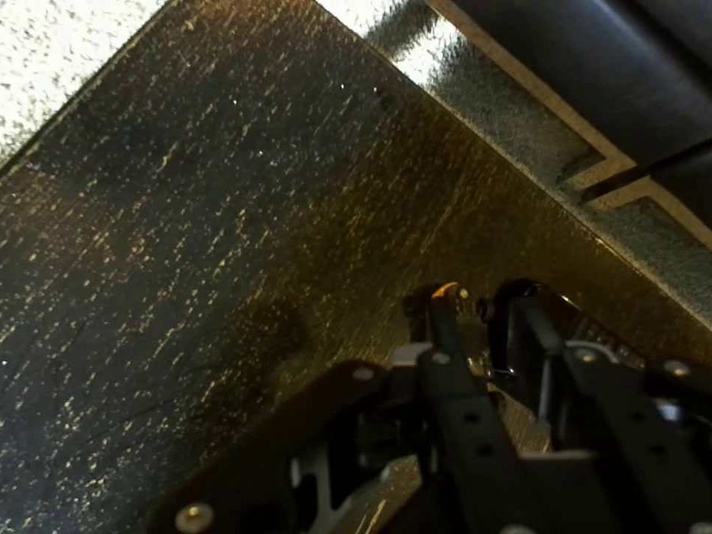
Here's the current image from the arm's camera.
Relative to the camera, the surface at [607, 431] sits at a depth of 9.1 centimetres.
Relative to the camera, the surface at [610, 202] sits at a depth of 81.4 centimetres.
Relative to the camera, the surface at [664, 214] sits at a depth of 92.0 centimetres.
Relative to the camera, the surface at [124, 420] sits at a depth of 20.8 centimetres.
Relative to the camera, the surface at [138, 439] sits at a depth of 20.8 centimetres.
Relative to the camera, the surface at [117, 133] sits at a depth of 22.7 centimetres.
The range from the camera to the surface at [23, 149] is 21.5 centimetres.
